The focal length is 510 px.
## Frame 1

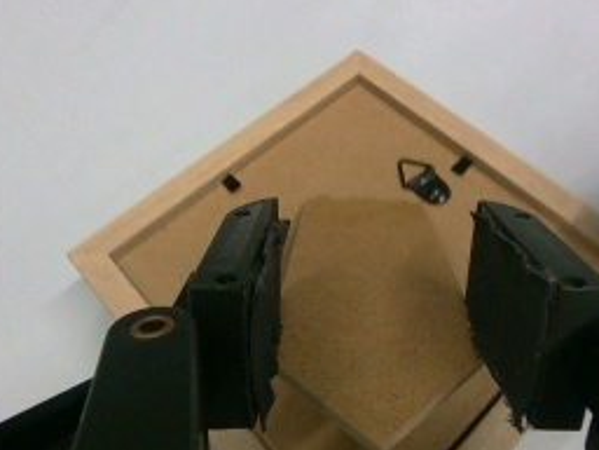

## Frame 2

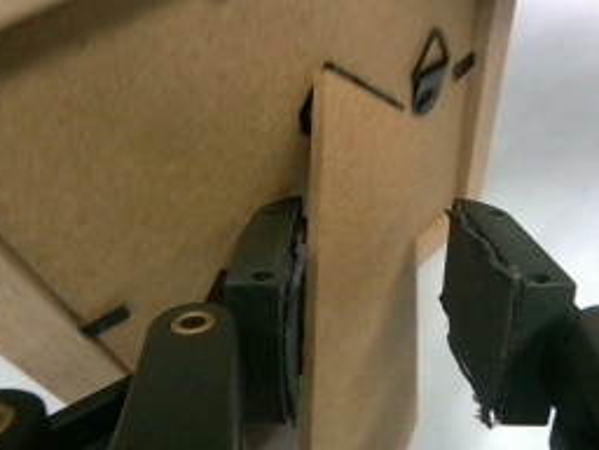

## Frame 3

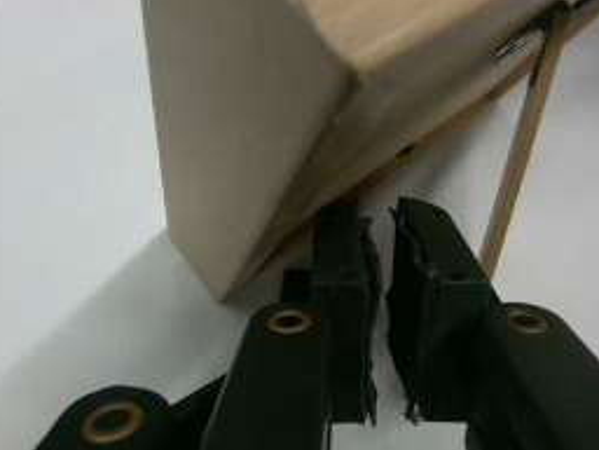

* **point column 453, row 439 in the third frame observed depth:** 121 mm
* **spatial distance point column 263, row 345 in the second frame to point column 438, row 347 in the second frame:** 116 mm
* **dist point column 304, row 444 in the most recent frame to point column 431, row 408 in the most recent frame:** 35 mm
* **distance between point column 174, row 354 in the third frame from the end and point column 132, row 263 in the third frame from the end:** 97 mm
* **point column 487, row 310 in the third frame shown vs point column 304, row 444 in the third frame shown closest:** point column 304, row 444 in the third frame shown
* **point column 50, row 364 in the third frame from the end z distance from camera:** 168 mm
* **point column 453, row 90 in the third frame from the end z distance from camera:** 211 mm
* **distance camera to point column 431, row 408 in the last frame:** 79 mm
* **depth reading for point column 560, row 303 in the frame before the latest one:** 66 mm
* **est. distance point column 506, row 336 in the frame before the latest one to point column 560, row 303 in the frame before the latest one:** 8 mm
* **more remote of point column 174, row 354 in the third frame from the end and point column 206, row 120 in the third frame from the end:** point column 206, row 120 in the third frame from the end
